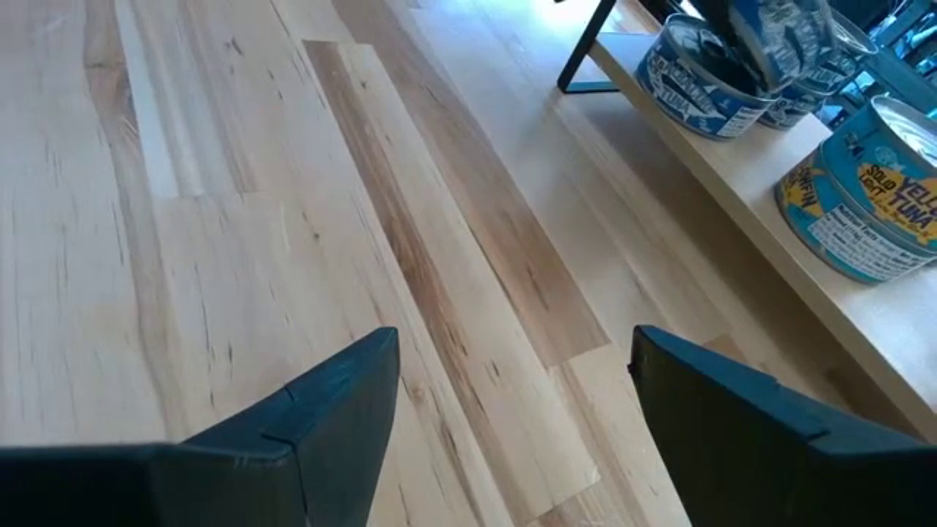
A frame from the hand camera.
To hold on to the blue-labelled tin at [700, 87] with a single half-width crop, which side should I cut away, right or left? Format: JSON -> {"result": "left"}
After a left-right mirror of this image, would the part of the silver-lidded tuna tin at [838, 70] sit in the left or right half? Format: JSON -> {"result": "left"}
